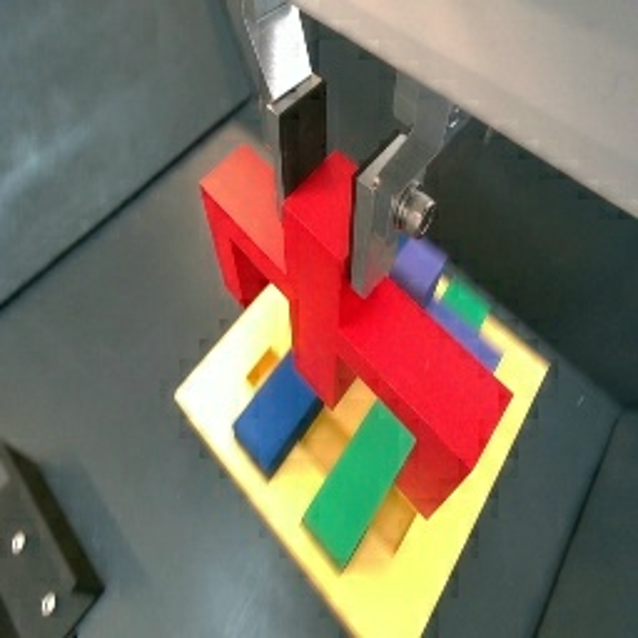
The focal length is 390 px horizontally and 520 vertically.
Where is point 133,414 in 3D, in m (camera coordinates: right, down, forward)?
(-0.173, 0.070, 0.376)

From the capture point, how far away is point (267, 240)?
0.186m

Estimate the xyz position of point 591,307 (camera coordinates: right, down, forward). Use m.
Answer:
(0.250, -0.007, 0.344)

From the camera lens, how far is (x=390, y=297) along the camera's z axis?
172 millimetres

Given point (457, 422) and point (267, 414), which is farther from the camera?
point (267, 414)

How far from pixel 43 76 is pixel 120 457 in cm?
33.3

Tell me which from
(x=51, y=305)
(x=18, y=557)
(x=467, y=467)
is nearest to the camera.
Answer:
(x=467, y=467)

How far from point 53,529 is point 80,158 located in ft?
1.031

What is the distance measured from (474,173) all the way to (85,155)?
0.430 m

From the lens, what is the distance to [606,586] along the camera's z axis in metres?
0.292

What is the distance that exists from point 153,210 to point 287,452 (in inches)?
12.13

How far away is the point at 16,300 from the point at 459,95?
50.2 centimetres

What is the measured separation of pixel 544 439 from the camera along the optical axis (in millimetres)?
367

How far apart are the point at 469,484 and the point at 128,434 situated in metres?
0.305

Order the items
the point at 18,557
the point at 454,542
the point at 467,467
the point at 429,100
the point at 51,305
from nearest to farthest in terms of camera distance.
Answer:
the point at 429,100 → the point at 467,467 → the point at 454,542 → the point at 18,557 → the point at 51,305

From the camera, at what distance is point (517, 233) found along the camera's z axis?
0.356 metres

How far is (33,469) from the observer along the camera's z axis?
341 mm

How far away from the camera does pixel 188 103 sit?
1.681 feet

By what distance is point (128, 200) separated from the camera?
48.6 centimetres

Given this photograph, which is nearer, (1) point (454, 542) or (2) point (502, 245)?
(1) point (454, 542)

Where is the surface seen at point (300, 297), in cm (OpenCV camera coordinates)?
(-0.5, -0.7, 17.7)

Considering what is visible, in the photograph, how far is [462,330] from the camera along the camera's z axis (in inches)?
11.87
